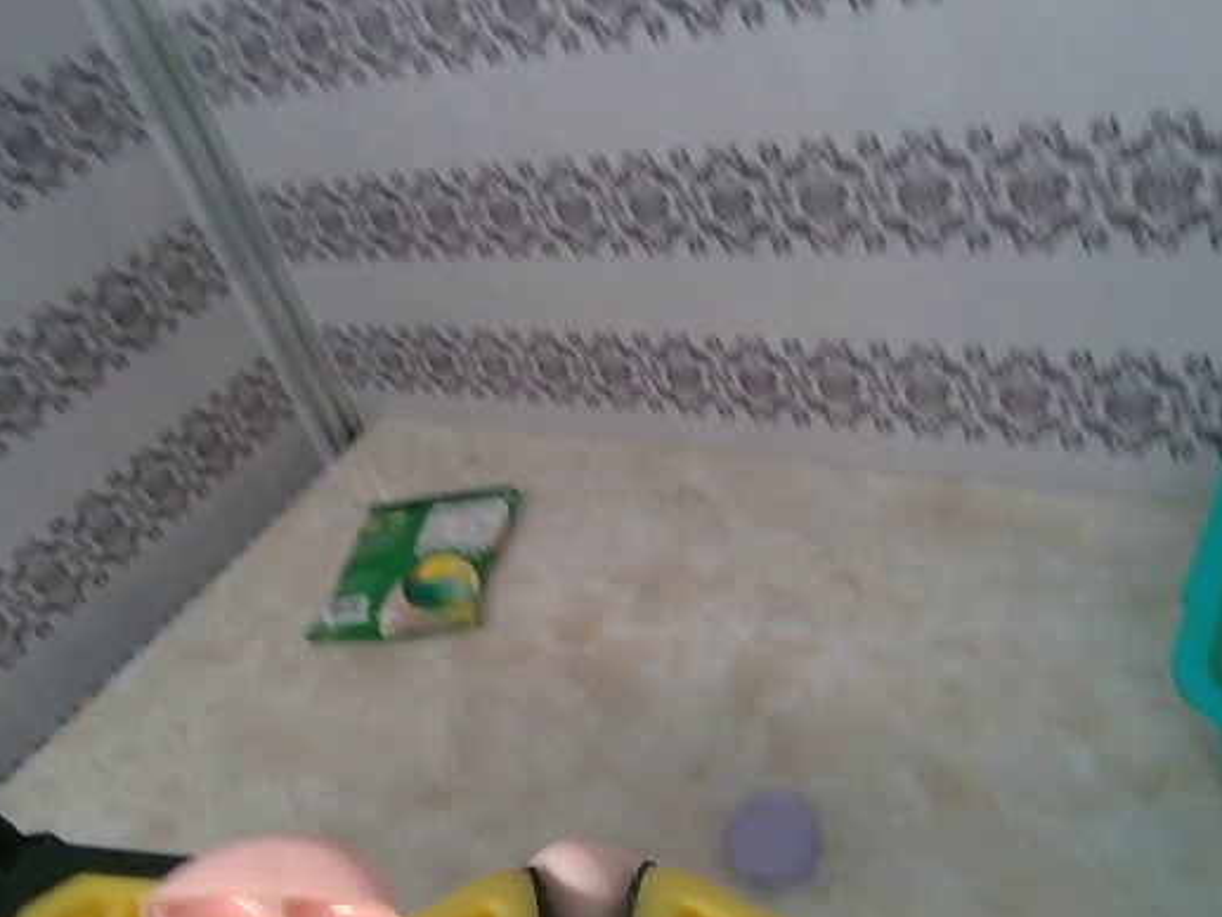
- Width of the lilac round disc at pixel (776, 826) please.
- Something like 4.6 cm.
